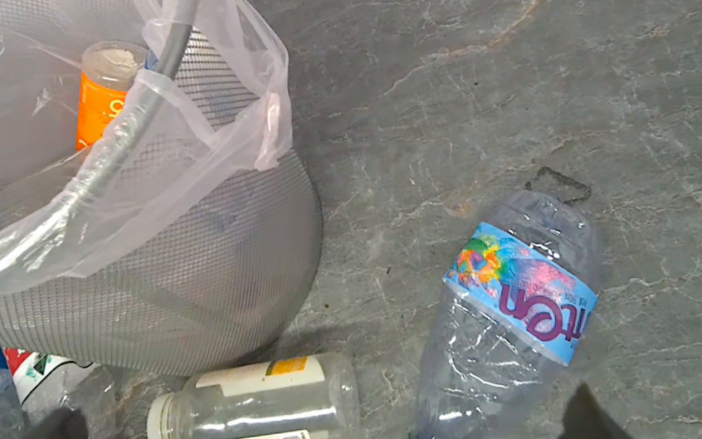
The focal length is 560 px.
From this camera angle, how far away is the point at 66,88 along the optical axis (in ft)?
1.403

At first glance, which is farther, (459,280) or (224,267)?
(459,280)

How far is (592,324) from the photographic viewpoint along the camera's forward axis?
1.377ft

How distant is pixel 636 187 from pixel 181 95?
14.22 inches

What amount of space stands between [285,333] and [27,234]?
28.4cm

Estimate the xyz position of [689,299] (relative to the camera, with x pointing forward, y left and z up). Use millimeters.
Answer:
(410, -230, -47)

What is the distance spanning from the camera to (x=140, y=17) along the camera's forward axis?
1.320 feet

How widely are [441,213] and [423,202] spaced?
18 millimetres

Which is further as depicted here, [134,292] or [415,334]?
[415,334]

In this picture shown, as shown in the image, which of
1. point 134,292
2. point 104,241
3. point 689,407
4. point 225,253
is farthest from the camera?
point 689,407

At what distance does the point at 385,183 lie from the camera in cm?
49.6

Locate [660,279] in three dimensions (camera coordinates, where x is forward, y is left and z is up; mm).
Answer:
(418, -217, -35)

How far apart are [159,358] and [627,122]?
39.6cm

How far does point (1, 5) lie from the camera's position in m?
0.360

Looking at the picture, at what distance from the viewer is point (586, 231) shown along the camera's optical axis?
392 mm

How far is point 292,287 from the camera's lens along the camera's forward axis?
451mm

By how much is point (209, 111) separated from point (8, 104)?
0.809 ft

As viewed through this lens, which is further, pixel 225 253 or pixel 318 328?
pixel 318 328

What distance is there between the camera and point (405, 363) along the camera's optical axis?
443mm

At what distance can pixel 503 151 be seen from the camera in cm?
47.8

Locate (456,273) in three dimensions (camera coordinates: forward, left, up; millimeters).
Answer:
(404, -73, -31)

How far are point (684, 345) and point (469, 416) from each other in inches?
6.00

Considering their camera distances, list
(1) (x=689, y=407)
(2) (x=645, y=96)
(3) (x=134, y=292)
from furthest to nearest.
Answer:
(2) (x=645, y=96) > (1) (x=689, y=407) > (3) (x=134, y=292)
